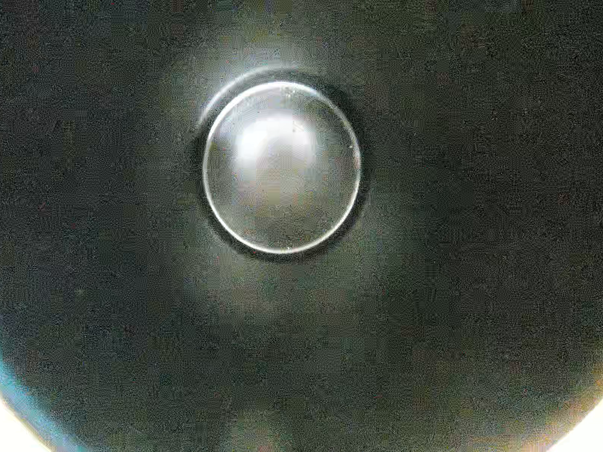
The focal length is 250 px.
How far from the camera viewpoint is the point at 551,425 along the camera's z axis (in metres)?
0.071

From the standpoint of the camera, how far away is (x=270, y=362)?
0.107 metres

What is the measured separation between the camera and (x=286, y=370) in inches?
4.11

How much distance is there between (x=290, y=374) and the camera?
103 mm

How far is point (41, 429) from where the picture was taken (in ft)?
0.164

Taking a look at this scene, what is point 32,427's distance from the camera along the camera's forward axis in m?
0.049

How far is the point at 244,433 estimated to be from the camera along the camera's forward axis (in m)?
0.059

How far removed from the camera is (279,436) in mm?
82
